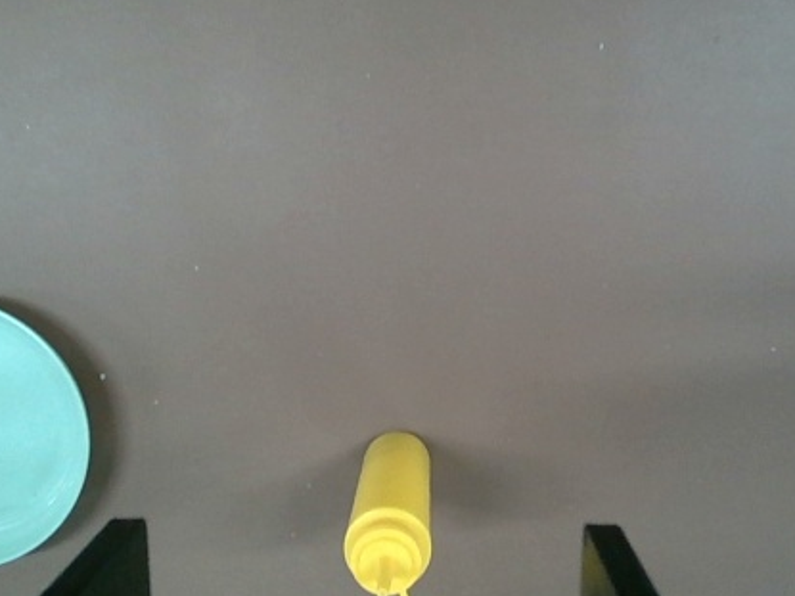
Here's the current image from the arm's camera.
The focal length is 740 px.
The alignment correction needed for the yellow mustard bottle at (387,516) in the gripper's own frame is 0.2 in to the left and 4.0 in down.
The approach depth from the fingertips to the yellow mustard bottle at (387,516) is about 9.1 in.
